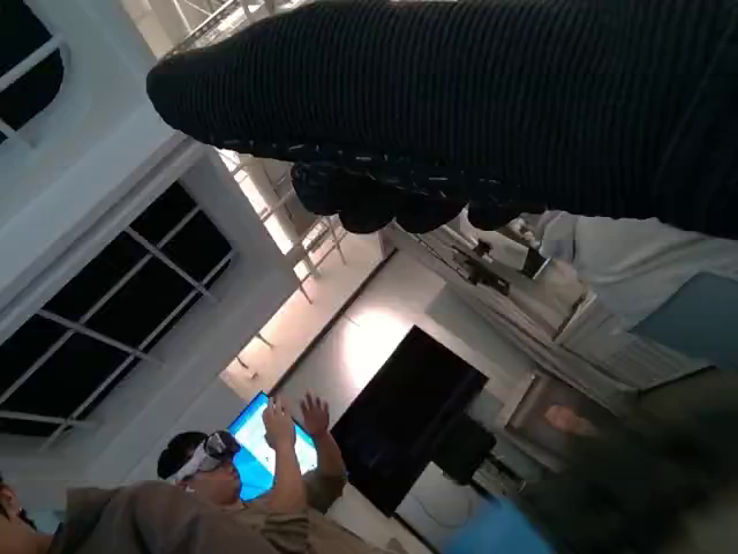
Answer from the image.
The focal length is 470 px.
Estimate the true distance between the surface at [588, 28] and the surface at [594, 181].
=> 2 cm
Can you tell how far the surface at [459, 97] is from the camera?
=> 6 cm or so.
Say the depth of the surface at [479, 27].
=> Approximately 6 cm.
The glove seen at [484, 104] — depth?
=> Depth: 6 cm.
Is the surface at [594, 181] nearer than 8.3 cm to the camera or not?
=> Yes
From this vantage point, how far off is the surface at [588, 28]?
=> Depth: 5 cm.
